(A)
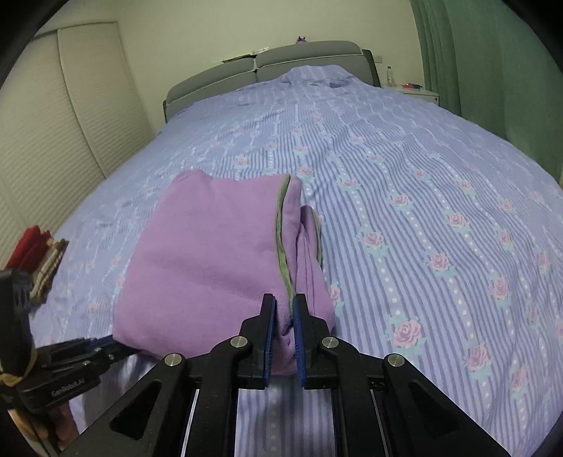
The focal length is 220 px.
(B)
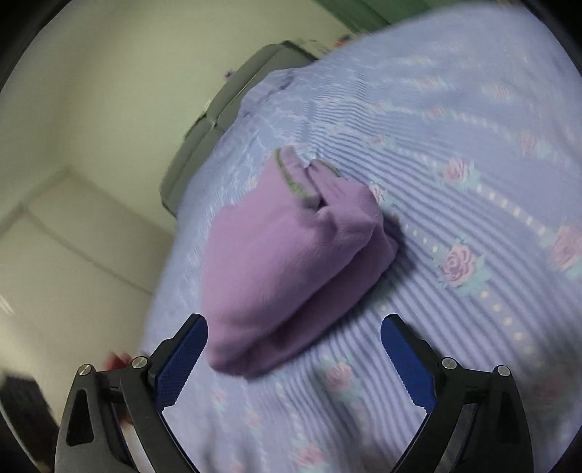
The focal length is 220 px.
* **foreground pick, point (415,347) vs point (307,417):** point (415,347)
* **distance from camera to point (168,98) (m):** 1.496
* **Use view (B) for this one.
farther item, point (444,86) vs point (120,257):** point (120,257)
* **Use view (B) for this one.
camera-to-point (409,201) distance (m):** 0.132
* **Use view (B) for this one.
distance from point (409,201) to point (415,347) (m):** 0.095
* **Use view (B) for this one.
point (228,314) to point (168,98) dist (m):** 2.297
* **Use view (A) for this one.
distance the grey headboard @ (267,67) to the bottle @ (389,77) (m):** 1.099
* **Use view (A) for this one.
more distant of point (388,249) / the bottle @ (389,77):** bottle @ (389,77)
